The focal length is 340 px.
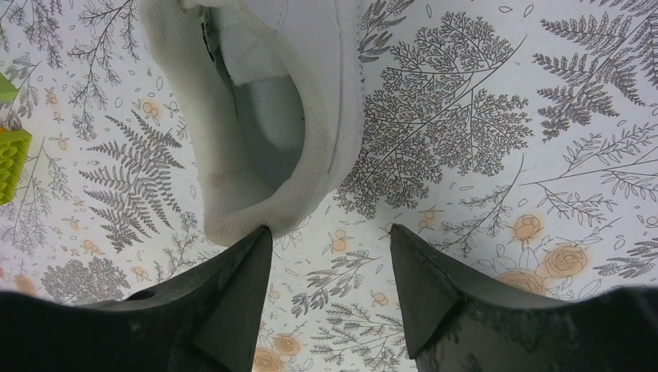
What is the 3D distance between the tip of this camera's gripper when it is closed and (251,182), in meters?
0.05

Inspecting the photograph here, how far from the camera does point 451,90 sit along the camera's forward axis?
0.21 m

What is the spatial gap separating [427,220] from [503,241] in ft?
0.18

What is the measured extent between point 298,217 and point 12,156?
32.6cm

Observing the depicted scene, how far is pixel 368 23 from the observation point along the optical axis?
207 millimetres

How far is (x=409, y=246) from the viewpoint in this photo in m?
0.12

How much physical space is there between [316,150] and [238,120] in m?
0.05

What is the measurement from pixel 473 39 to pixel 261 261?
0.578 ft

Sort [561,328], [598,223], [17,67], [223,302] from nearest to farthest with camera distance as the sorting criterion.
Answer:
1. [561,328]
2. [223,302]
3. [598,223]
4. [17,67]

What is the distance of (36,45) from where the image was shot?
0.27 metres

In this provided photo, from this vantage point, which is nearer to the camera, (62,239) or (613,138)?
(613,138)

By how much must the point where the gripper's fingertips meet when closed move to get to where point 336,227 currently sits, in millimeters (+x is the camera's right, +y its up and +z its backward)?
(4, -12, -123)

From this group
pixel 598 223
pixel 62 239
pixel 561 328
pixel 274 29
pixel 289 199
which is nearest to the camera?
pixel 561 328

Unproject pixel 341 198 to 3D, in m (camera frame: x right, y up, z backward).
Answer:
(0.007, -0.007, -0.260)

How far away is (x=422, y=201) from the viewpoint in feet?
0.81

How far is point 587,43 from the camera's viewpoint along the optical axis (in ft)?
0.61

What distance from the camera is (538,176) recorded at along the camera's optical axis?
0.22 m

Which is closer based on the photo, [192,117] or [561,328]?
[561,328]

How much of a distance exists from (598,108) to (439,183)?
0.10m

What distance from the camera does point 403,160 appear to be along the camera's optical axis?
23.7 centimetres

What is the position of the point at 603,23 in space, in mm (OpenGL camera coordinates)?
(148, 91, -182)

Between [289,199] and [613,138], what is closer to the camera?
[289,199]

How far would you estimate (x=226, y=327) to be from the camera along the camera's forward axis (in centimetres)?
8.9

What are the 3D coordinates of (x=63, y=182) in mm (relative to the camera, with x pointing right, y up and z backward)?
(-259, 7, -320)

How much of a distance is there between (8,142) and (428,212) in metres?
0.36

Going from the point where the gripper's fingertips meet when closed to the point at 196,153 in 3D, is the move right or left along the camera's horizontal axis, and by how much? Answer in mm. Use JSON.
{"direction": "left", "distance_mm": 65}

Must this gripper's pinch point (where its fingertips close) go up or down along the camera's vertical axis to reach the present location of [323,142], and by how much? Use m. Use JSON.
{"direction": "up", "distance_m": 0.039}
